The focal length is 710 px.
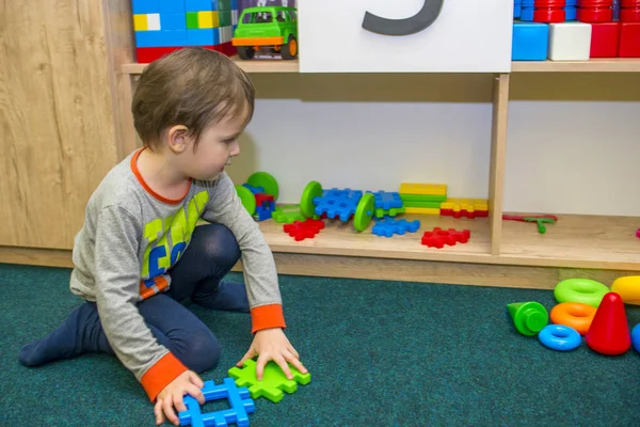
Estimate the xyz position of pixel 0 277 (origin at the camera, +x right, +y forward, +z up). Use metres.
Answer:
(-0.74, 1.66, -0.15)

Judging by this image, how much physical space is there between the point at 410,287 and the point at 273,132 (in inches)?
23.8

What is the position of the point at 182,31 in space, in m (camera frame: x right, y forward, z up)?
(-0.30, 1.57, 0.40)

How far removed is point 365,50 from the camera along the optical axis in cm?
145

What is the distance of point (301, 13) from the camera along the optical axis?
1458 mm

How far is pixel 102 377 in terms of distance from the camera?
47.1 inches

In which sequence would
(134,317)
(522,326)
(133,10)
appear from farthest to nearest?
1. (133,10)
2. (522,326)
3. (134,317)

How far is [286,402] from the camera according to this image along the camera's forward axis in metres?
1.10

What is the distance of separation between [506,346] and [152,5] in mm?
1036

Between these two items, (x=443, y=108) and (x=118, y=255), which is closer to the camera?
(x=118, y=255)

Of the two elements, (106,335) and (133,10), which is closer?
(106,335)

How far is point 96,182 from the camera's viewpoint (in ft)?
5.30

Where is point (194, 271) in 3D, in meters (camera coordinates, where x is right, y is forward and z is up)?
(-0.23, 1.30, -0.11)

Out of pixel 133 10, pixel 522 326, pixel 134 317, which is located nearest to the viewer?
pixel 134 317

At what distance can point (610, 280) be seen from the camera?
4.90ft

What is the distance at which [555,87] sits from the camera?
1714mm

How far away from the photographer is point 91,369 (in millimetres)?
1220

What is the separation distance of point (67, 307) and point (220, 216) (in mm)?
423

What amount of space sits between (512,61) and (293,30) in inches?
19.7

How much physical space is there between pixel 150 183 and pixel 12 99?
0.67 meters

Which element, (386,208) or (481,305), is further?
(386,208)

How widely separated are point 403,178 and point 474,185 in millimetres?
181

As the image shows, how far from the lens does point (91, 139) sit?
62.6 inches
